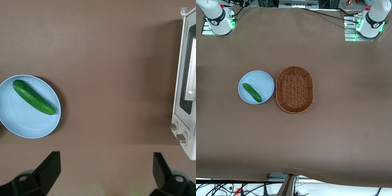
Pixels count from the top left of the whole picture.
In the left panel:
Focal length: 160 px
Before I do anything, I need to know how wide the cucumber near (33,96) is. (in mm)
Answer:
The cucumber near (33,96): about 43 millimetres.
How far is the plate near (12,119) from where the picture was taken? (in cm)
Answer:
The camera is 55.7 centimetres from the plate near (12,119).
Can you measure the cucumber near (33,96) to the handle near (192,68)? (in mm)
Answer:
Around 475 millimetres.
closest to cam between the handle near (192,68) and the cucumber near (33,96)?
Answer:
The handle is closest.
